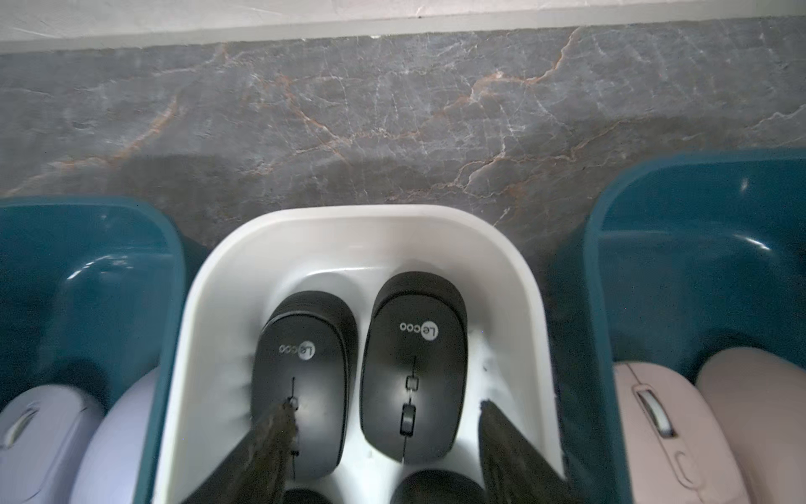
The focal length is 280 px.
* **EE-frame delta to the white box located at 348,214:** left: 0.8 in, up: 1.6 in and forward: 2.7 in
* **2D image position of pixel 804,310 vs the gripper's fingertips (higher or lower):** higher
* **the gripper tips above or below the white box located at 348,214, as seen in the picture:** below
